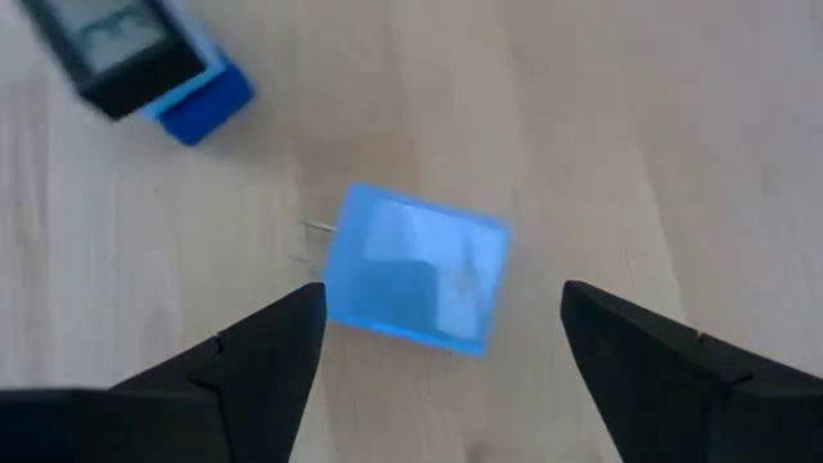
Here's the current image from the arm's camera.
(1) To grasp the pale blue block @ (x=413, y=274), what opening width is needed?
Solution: about 5.4 cm
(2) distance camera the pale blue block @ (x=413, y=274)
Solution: about 13.2 cm
